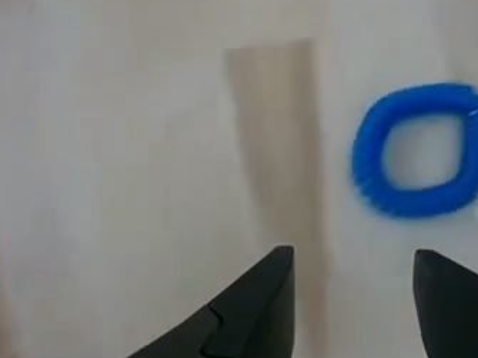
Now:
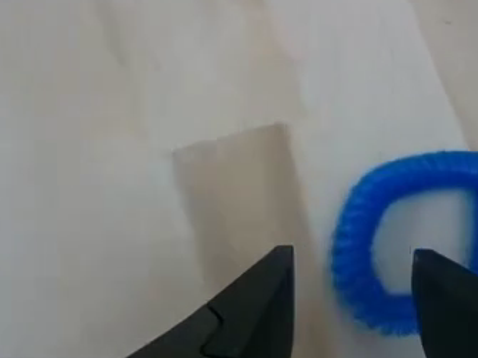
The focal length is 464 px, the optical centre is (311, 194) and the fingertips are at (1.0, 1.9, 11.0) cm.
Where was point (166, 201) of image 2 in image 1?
[218, 101]
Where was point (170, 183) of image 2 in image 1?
[223, 79]
